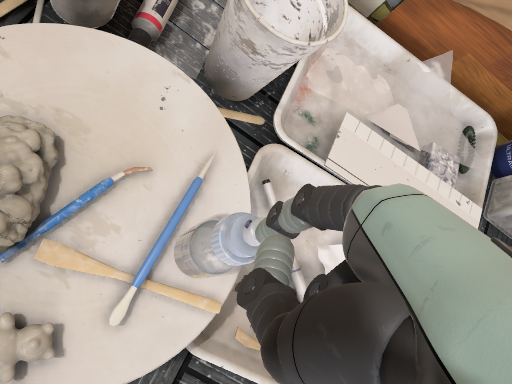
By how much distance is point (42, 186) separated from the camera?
294 mm

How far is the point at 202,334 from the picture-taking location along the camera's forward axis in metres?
0.40

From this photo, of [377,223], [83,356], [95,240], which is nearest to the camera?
[377,223]

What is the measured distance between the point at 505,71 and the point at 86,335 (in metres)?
0.61

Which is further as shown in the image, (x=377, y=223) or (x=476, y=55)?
(x=476, y=55)

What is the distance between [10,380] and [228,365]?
180 mm

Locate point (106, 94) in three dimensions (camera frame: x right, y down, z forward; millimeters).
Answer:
(-121, -79, 345)

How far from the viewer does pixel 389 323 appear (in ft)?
0.30

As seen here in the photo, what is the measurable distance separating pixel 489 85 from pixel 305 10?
36.0 cm

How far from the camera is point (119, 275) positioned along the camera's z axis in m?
0.32

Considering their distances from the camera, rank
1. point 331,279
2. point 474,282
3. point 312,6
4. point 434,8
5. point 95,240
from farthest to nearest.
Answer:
point 434,8
point 312,6
point 95,240
point 331,279
point 474,282

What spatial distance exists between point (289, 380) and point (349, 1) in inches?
23.67

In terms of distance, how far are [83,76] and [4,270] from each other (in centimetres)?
15.8

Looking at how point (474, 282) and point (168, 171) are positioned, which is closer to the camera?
point (474, 282)

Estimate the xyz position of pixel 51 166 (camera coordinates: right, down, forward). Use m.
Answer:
(-0.148, -0.018, 0.307)

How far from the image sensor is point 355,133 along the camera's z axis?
502 mm

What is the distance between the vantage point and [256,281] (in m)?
0.16

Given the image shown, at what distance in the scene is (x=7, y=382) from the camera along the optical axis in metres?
0.27

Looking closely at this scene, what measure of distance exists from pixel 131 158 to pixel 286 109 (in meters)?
0.21

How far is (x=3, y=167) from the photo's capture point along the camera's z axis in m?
0.27

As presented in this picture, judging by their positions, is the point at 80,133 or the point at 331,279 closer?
the point at 331,279

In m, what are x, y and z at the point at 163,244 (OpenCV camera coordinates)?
(-0.071, 0.040, 0.327)

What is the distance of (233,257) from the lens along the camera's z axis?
0.25 meters
